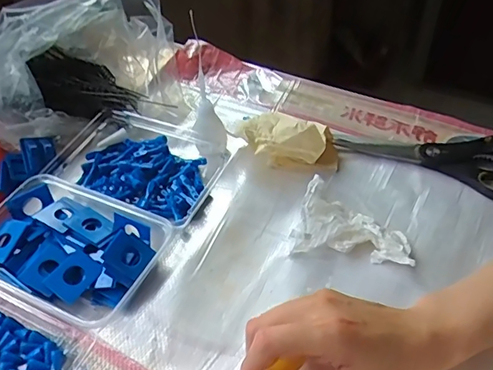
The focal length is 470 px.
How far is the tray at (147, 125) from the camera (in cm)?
49.5
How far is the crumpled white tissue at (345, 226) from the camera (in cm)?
41.1
